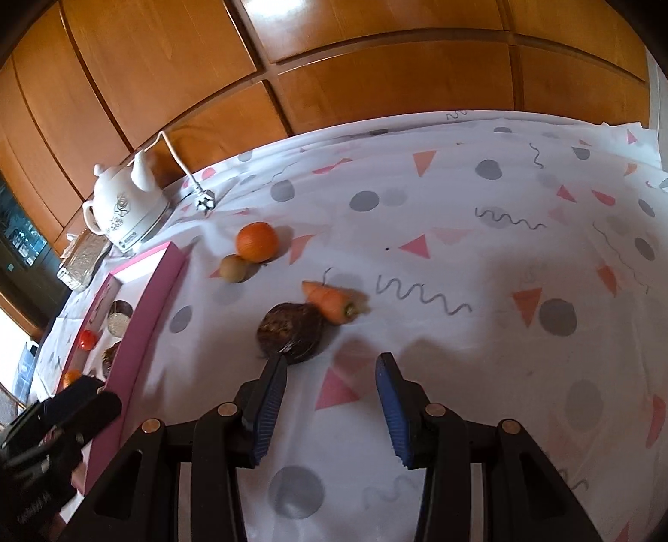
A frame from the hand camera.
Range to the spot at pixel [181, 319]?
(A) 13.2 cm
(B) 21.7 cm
B
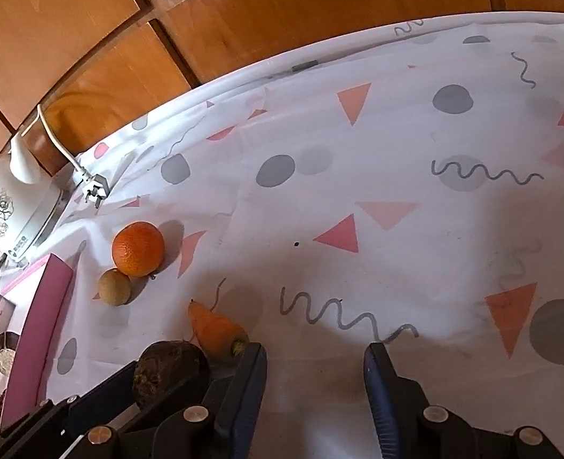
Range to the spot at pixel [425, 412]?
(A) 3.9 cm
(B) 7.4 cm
B
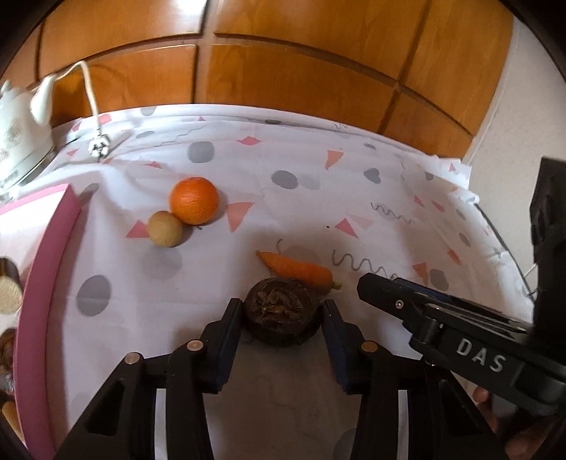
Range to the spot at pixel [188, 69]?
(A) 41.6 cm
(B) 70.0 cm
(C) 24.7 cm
C
